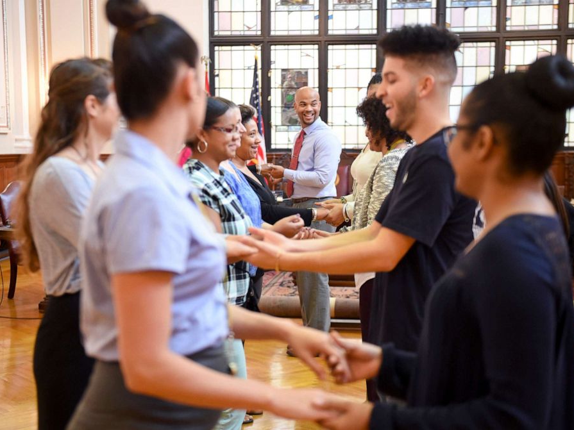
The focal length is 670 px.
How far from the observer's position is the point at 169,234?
3.35ft

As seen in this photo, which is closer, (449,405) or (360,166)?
(449,405)

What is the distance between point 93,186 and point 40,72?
812cm

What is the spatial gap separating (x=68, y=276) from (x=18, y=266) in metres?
6.00

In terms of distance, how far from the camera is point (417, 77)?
84.3 inches

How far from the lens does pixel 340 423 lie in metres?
1.24

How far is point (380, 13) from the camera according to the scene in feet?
34.0

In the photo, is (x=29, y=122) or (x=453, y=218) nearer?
(x=453, y=218)

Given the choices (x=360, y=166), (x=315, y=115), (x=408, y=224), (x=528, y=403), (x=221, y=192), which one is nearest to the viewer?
(x=528, y=403)

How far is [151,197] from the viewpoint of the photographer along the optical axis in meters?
1.03

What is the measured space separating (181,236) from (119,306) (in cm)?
14

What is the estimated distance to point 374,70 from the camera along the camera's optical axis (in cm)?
1057

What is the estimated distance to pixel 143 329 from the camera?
3.30 feet

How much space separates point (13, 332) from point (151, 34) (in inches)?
187

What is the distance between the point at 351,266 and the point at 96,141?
836 millimetres

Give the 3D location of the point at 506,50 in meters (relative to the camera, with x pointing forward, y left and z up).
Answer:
(10.44, -3.40, 2.55)

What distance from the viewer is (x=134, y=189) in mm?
1029

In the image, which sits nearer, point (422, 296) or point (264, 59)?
point (422, 296)

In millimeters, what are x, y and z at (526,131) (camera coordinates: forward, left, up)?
(1197, -426, 149)

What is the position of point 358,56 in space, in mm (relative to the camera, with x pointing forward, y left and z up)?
(10565, -1127, 2487)

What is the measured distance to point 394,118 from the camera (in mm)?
2167

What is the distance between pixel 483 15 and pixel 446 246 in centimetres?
937

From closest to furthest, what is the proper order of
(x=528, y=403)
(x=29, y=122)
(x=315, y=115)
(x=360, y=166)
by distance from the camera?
(x=528, y=403)
(x=360, y=166)
(x=315, y=115)
(x=29, y=122)
